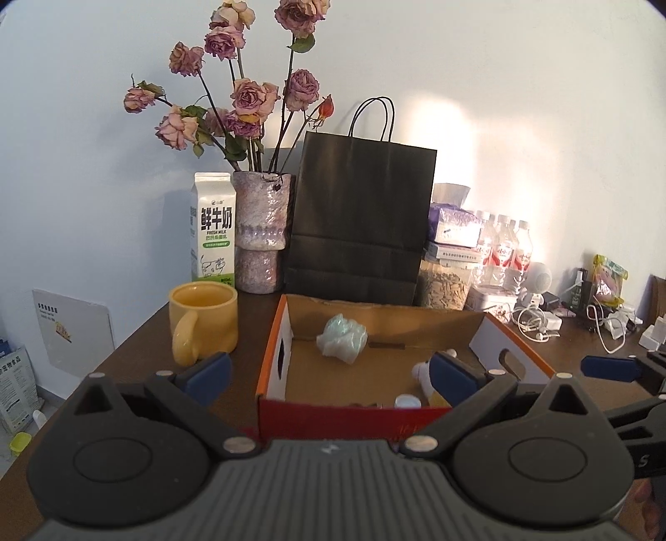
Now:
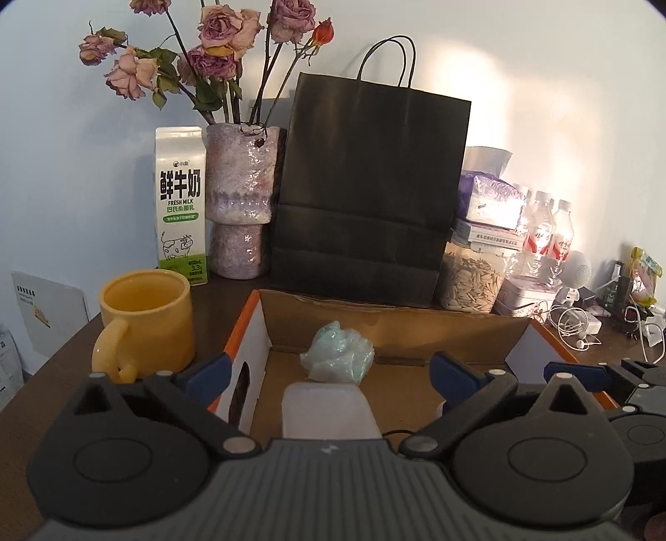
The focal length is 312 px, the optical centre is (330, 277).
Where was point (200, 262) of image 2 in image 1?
[230, 279]
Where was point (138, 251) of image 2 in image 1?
[165, 272]
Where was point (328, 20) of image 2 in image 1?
[329, 96]
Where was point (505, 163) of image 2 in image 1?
[465, 196]
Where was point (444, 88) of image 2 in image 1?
[418, 135]
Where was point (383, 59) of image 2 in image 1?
[370, 116]
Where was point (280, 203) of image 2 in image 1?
[292, 234]
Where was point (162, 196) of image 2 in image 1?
[203, 227]
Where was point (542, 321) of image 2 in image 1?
[506, 320]
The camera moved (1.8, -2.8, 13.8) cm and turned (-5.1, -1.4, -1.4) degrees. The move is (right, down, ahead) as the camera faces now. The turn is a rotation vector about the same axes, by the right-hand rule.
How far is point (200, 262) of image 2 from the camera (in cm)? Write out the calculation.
Match in image 1: (230, 279)
Lens distortion: too large to triangulate
Estimated depth ≈ 43.8 cm
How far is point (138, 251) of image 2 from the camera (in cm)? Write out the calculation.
Match in image 1: (165, 272)
Lens distortion: too large to triangulate
Estimated depth ≈ 59.3 cm
